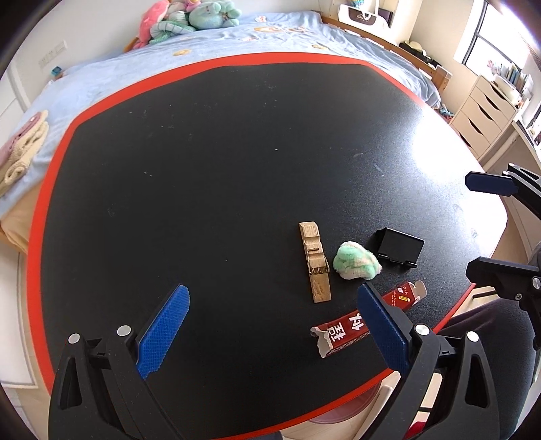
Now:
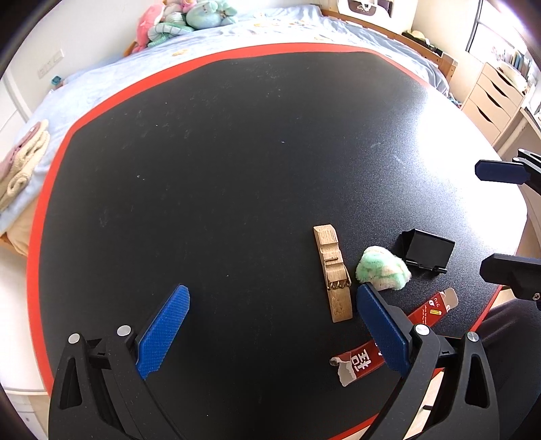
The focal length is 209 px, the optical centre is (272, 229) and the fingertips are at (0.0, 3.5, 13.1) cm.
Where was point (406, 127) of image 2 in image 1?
[389, 139]
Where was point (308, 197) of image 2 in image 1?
[296, 198]
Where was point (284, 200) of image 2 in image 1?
[275, 200]
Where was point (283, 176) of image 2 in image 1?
[275, 179]
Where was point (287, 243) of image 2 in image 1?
[277, 235]
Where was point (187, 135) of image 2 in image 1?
[191, 139]
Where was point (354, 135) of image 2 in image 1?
[339, 145]
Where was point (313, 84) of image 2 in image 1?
[307, 96]
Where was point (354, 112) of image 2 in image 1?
[341, 124]
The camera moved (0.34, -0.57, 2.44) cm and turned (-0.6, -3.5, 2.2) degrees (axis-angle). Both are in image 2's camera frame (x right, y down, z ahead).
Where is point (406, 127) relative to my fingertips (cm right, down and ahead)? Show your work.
Same point in image 1: (389, 139)
Lens distortion: too large to triangulate
Estimated depth ≈ 17.8 cm
Right of the camera ≈ 15.0 cm
Down from the camera ≈ -11.4 cm
From the fingertips = (right, down, depth) − fingertips = (15.0, -11.4, 17.8) − (0.0, 3.5, 13.1) = (15.0, -14.9, 4.7) cm
Between the fingers? no
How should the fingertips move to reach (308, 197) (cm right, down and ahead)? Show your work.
Same point in image 1: (296, 198)
Lens distortion: small
Without the rotation = (296, 198) rotated by (0.6, 3.5, -2.2) degrees = (308, 194)
Parallax in y = 194 − 197 = -3 px, too small to triangulate
Estimated depth ≈ 13.8 cm
Right of the camera = (x − centre x) × depth ÷ focal length = (308 − 272) × 13.8 ÷ 209 = 2.4 cm
Down from the camera = (y − centre y) × depth ÷ focal length = (197 − 229) × 13.8 ÷ 209 = -2.1 cm
From the fingertips = (right, down, depth) − fingertips = (2.4, -2.1, 13.8) − (0.0, 3.5, 13.1) = (2.4, -5.6, 0.7) cm
Between the fingers? no
